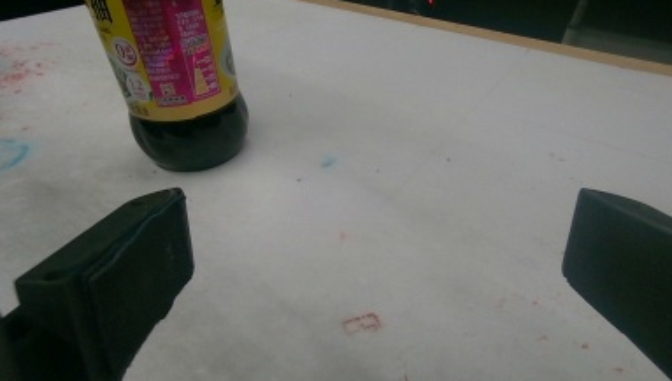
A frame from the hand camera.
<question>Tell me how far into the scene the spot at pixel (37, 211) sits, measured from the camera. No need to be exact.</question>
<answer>It's 195 millimetres away.</answer>
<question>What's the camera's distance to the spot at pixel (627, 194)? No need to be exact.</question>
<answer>Estimated at 206 millimetres.</answer>
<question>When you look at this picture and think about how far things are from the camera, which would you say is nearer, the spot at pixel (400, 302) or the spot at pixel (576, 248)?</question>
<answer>It's the spot at pixel (576, 248).</answer>
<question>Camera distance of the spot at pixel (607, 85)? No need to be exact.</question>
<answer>Depth: 316 millimetres.</answer>
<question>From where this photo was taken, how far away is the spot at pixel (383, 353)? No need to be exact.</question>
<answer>It's roughly 137 millimetres from the lens.</answer>
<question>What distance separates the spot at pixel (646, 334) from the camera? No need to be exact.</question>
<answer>I'd estimate 70 millimetres.</answer>
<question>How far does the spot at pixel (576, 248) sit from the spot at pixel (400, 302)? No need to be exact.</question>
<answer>~81 millimetres</answer>
